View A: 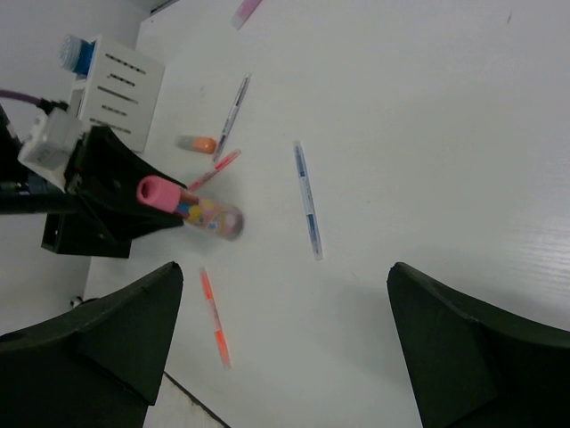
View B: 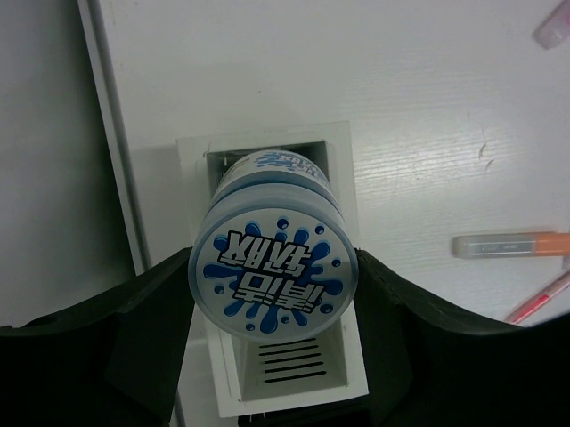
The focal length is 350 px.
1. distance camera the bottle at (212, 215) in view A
Around 44.9 cm.
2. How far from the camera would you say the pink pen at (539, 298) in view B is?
37.7 cm from the camera.
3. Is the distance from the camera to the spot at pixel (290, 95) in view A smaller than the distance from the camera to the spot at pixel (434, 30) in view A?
Nope.
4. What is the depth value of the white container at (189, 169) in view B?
It's roughly 21.3 cm from the lens.
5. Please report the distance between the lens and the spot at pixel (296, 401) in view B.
Approximately 23.5 cm.
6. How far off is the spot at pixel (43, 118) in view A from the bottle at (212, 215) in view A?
~20.6 cm
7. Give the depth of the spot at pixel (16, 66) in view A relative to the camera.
Around 76.6 cm.
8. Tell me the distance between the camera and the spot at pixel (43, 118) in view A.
That's 29.6 cm.
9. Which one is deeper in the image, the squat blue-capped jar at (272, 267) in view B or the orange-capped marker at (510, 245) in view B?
It's the orange-capped marker.
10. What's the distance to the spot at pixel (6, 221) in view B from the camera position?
29.2 cm, roughly.
